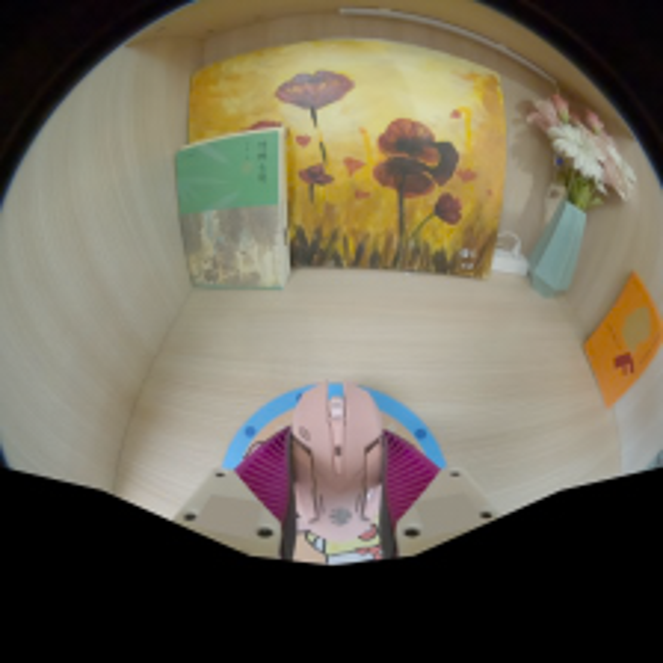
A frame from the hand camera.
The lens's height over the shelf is 25 cm.
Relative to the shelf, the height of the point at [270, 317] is 0 cm.
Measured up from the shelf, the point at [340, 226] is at 8 cm.
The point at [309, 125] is 23 cm above the shelf.
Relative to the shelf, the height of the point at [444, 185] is 15 cm.
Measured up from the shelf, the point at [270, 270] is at 3 cm.
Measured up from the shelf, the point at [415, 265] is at 2 cm.
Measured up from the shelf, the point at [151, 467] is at 0 cm.
